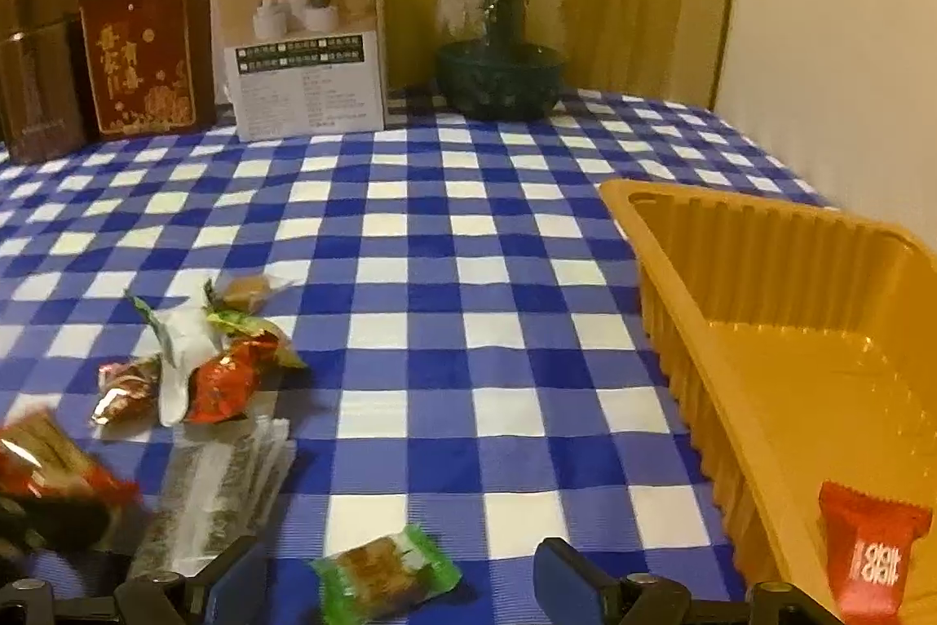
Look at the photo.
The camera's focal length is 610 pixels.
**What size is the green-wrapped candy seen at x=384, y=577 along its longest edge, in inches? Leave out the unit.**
1.6

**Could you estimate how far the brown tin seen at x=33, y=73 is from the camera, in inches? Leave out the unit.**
17.5

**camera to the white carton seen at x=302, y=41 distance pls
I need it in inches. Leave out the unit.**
17.2

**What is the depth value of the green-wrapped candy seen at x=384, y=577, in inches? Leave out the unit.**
7.0

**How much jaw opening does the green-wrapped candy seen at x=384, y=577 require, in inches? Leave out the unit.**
0.9

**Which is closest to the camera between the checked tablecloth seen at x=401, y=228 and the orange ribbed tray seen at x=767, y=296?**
orange ribbed tray

